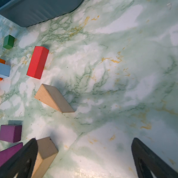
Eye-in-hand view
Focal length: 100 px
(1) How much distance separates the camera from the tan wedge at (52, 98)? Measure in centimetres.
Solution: 13.5 cm.
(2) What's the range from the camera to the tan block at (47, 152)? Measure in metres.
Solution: 0.137 m or so.
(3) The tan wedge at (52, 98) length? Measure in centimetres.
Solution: Somewhere around 5.7 cm.
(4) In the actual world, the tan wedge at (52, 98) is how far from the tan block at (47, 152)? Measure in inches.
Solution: The distance is about 2.8 in.
